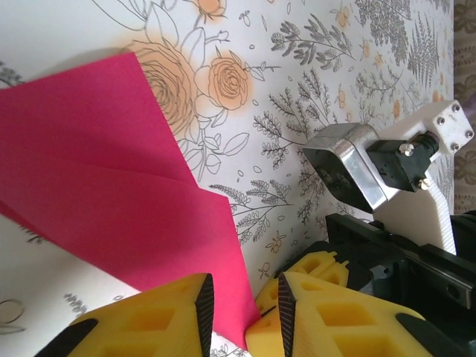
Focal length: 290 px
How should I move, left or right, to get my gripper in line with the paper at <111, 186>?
left

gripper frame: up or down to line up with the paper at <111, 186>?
up

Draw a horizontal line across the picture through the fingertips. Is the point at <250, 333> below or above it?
below

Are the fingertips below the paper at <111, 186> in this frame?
yes

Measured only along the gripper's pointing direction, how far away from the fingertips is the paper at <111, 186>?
approx. 2.3 cm

